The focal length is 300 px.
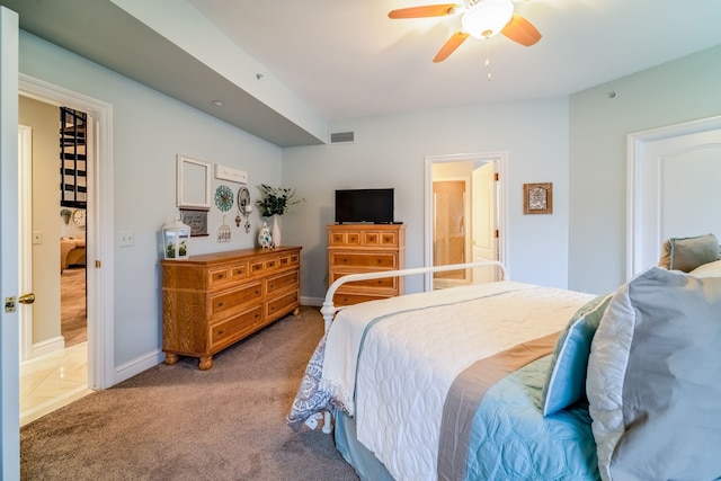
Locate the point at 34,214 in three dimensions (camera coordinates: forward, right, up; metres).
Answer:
(2.62, -2.81, 0.22)

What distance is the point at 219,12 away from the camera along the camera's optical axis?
83.2 inches

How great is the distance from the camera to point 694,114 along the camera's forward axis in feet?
8.71

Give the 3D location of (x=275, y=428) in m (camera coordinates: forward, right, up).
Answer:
(1.79, -0.50, -1.10)

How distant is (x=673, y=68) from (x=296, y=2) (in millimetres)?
3317

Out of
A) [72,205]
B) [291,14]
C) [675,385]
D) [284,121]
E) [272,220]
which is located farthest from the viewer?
[272,220]

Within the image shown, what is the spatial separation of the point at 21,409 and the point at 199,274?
1298mm

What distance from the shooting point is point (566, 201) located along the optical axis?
11.6ft

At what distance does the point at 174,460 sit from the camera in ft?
5.10

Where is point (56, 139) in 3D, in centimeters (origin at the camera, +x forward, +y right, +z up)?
(271, -270, 90)

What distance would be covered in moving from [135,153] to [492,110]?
3.70m

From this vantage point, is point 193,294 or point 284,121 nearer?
point 193,294

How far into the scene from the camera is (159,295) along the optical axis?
2.64 m

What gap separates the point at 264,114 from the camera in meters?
3.15

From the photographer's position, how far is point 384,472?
1229 mm

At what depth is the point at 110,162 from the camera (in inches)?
87.7

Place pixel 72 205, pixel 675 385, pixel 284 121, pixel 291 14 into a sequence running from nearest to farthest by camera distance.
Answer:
1. pixel 675 385
2. pixel 291 14
3. pixel 72 205
4. pixel 284 121

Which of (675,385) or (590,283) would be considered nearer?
(675,385)

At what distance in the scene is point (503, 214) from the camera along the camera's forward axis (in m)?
3.71

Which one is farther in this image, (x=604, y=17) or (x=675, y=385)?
(x=604, y=17)

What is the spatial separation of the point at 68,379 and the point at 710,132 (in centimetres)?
564

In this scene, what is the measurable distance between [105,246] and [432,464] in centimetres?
251

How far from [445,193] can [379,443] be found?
5617 millimetres
